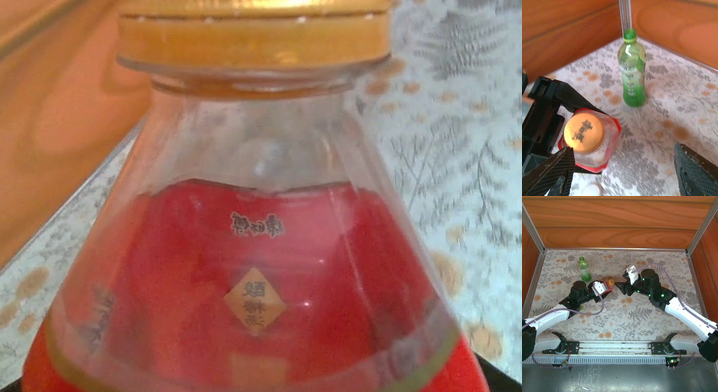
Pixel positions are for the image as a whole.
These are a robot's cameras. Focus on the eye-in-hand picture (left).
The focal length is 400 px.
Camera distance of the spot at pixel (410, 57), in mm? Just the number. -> 484
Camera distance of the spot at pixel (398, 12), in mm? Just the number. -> 570
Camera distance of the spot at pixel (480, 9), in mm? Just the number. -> 501
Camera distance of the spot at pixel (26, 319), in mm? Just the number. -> 406
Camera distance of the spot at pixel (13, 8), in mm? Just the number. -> 475
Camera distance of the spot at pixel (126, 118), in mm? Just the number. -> 635
